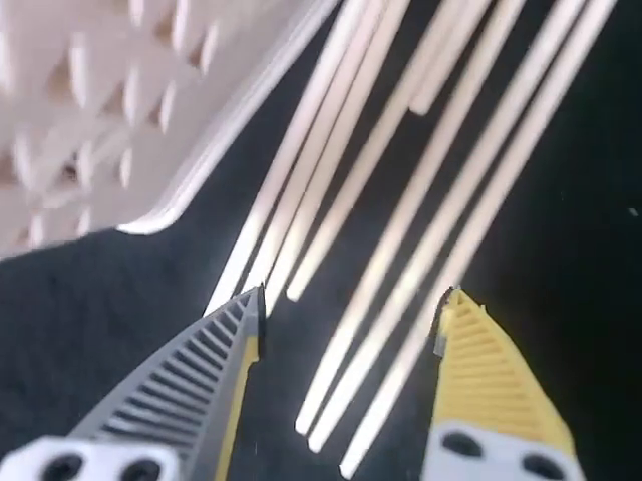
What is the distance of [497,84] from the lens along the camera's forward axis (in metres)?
0.139

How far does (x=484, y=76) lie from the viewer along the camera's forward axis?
0.139m

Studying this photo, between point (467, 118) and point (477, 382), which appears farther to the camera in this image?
point (467, 118)

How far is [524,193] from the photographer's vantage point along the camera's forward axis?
14.0 cm

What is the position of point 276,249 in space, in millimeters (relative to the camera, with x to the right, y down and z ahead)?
(-11, 5, 150)

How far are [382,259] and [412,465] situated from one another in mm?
68

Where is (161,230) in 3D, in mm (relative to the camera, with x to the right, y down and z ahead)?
(-50, -1, 154)

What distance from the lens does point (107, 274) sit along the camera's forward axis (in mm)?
158

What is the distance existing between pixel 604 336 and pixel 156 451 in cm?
13.1

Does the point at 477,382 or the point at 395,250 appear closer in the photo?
the point at 477,382

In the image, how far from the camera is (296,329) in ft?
0.497

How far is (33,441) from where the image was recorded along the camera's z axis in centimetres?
16.6

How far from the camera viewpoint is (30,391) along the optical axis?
16.5 centimetres

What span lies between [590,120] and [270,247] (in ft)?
0.341

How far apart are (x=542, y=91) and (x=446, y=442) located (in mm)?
108

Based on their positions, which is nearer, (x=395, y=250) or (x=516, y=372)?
(x=516, y=372)

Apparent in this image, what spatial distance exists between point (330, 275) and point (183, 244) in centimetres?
5.1

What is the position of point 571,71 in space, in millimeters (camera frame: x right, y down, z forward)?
(77, -48, 135)

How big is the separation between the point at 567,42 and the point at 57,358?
0.640 feet

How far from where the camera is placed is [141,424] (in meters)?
0.080

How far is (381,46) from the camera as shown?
0.140 metres
